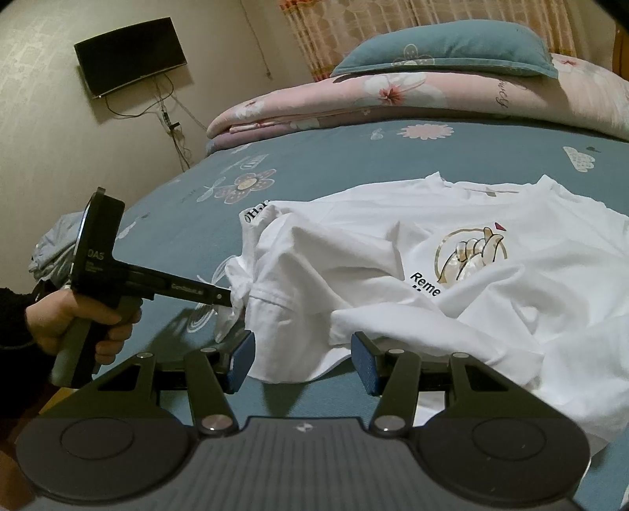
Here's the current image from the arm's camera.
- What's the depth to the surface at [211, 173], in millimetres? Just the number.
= 938
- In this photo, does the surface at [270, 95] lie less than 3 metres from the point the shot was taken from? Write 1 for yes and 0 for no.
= 1
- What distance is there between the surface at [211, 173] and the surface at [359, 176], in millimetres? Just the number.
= 618
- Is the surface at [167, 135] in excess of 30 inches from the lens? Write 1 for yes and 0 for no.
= 1
